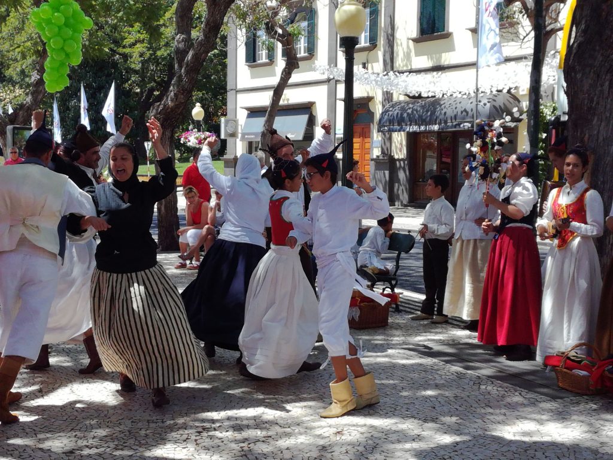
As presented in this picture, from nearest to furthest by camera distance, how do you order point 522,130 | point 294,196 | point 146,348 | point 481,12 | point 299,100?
point 146,348 → point 294,196 → point 481,12 → point 522,130 → point 299,100

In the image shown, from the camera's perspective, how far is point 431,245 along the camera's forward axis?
8641mm

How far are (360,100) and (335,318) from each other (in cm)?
2330

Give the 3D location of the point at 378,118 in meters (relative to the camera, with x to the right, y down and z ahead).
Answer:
(2.52, -3.92, 27.05)

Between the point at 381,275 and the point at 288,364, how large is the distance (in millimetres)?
3529

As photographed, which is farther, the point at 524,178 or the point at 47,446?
the point at 524,178

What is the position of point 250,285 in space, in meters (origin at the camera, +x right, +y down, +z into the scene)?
(-0.45, 0.44, 6.16)

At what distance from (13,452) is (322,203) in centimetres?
254

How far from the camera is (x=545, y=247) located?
15.7 metres

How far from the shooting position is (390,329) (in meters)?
8.23

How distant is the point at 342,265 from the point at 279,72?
27388 millimetres

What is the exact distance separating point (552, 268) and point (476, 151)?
1.26 metres

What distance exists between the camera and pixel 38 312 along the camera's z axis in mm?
5156

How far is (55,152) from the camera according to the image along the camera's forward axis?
22.7ft

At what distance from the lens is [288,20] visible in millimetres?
25938

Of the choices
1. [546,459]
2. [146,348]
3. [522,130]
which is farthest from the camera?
[522,130]

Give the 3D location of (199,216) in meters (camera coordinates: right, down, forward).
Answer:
(-1.79, -0.23, 12.83)

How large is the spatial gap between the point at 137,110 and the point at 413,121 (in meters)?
27.9

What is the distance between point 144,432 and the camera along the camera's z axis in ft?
16.2

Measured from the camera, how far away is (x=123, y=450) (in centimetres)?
459

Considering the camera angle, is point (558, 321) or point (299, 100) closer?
point (558, 321)

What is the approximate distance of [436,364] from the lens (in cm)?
672
